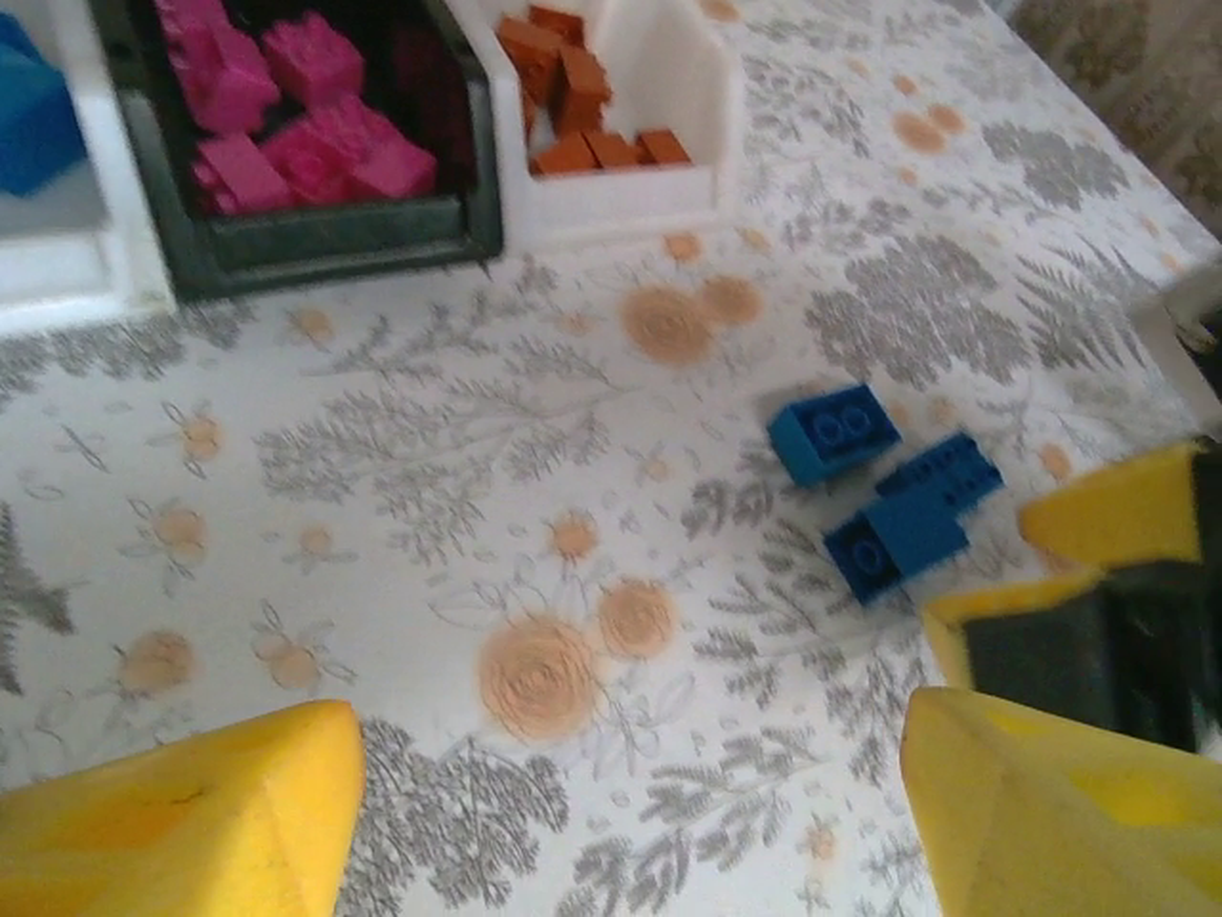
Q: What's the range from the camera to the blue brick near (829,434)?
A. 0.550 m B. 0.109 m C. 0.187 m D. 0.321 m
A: D
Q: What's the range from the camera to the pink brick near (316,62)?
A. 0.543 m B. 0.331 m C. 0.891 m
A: B
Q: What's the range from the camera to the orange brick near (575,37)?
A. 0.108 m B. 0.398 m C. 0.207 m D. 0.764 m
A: B
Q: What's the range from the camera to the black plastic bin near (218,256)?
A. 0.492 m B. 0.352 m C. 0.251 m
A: C
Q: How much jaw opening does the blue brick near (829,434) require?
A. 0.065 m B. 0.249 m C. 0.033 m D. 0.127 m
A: C
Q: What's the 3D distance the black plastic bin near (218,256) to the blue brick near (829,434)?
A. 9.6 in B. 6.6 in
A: A
